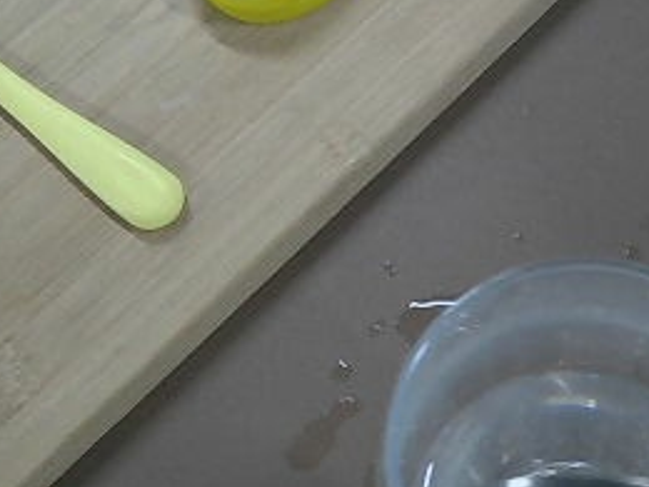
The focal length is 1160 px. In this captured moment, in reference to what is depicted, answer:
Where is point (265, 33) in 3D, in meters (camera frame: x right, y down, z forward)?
(-0.021, -0.077, 0.435)

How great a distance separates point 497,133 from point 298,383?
4.57 inches

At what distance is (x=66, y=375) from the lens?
15.46 inches

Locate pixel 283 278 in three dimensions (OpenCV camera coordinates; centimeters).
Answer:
(-1.4, 1.2, 41.1)

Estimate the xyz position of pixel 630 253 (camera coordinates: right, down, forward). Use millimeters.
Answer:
(106, 3, 393)

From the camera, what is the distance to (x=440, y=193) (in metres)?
0.41

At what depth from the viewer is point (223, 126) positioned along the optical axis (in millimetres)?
421

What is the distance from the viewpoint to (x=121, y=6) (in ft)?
1.48

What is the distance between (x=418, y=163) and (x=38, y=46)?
147 millimetres

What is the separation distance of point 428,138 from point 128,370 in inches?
5.25

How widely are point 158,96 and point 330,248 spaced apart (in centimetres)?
8.4

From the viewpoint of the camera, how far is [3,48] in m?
0.45

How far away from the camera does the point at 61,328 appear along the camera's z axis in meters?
0.40

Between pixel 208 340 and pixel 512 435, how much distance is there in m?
0.21

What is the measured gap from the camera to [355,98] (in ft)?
1.37

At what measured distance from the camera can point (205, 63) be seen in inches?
17.05

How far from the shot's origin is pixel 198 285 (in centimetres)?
39.8

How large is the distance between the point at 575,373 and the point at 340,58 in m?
0.24
